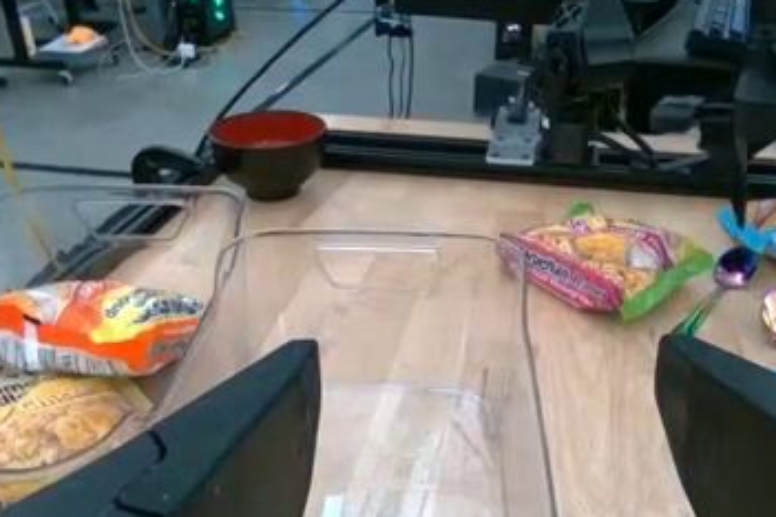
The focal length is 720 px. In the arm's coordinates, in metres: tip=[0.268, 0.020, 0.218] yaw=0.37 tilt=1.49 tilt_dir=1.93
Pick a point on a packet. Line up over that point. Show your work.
Packet: at (105, 328)
Going straight down, the gripper lands: below the image
Gap right in the image ≈ -0.178 m
Gap up in the image ≈ 0.238 m
Image right, in the arm's axes = (cos(yaw), sin(yaw)) = (cos(0.37), sin(0.37)) = (0.932, 0.362)
Image up, in the arm's axes = (-sin(yaw), cos(yaw)) = (-0.362, 0.932)
Move = gap right · image right + gap up · image up = -0.178 · (0.932, 0.362) + 0.238 · (-0.362, 0.932) = (-0.252, 0.157) m
Target = tip + move = (0.268, 0.020) + (-0.252, 0.157) = (0.016, 0.177) m
Distance to move = √((-0.252)² + 0.157²) = 0.297 m
Lined up already (within 0.02 m)? 0.297 ≥ 0.02, so no
